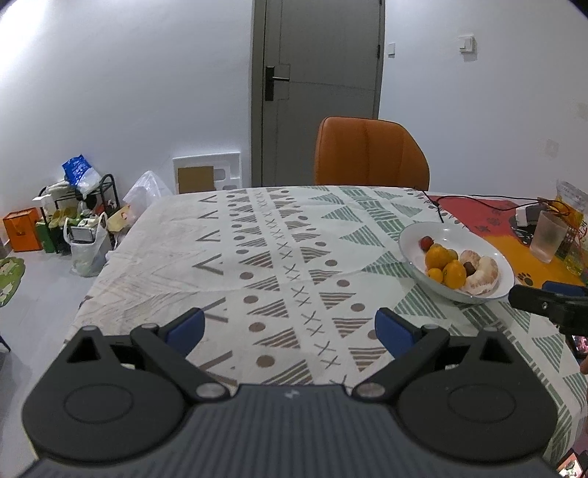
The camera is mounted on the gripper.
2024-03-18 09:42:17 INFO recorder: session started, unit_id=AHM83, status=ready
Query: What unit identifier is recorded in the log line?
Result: AHM83
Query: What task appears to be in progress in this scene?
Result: No definite task is evident, although the gripper is positioned facing a table that holds a bowl of fruit.
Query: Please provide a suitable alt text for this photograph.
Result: A black gripper faces a table with a patterned covering and a white bowl of fruit, with an orange-brown chair and a grey door behind.
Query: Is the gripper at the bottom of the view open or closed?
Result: It appears open.
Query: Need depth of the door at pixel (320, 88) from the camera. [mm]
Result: 1564
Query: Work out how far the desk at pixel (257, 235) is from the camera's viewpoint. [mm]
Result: 450
